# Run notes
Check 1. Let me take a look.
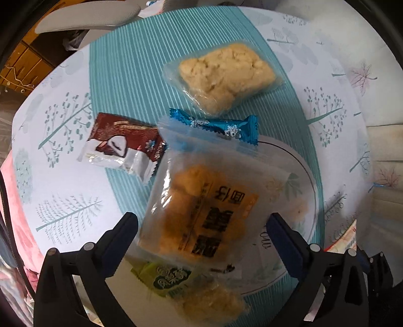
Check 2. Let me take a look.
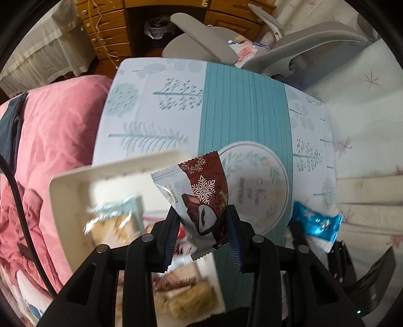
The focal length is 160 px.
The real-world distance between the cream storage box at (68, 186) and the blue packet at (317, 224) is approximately 15.6 inches.
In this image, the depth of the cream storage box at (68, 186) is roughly 8.1 inches.
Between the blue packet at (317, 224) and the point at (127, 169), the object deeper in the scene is the point at (127, 169).
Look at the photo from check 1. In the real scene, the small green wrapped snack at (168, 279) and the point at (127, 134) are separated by 5.6 inches, point to point.
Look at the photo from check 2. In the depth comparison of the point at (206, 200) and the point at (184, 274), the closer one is the point at (206, 200).
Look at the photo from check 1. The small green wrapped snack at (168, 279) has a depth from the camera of 4.9 inches.
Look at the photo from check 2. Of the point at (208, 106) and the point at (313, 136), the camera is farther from the point at (313, 136).
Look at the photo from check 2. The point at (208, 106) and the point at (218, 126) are 1.8 inches apart.
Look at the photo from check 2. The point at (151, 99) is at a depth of 11.3 inches.
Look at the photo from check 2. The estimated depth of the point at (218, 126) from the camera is 12.0 inches.
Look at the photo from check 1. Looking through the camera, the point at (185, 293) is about 5.3 inches away.
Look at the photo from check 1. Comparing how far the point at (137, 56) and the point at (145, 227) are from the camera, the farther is the point at (137, 56).
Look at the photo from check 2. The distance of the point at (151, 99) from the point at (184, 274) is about 14.1 inches.
